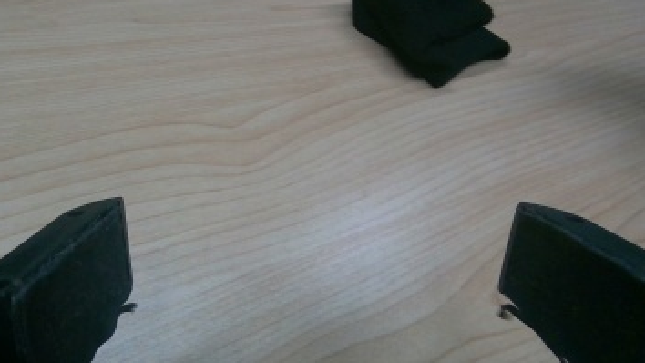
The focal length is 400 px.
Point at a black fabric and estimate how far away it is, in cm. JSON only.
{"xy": [425, 19], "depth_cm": 22.8}
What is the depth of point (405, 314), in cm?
13.3
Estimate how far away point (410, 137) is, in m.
0.195
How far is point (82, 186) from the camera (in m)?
0.151
